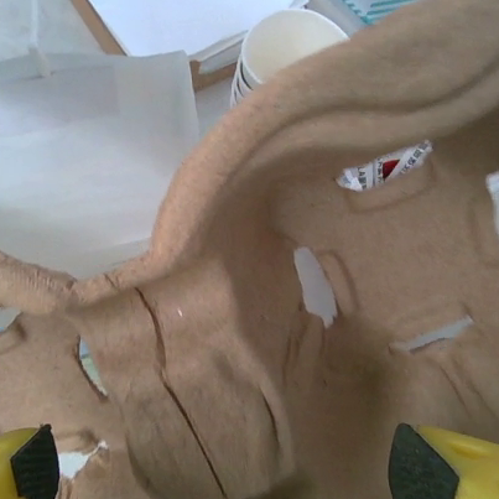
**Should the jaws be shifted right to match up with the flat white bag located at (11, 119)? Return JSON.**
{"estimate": false}

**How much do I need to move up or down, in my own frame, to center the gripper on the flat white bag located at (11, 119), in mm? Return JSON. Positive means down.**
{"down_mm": -32}

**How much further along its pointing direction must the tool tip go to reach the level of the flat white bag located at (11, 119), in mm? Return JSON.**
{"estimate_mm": 185}

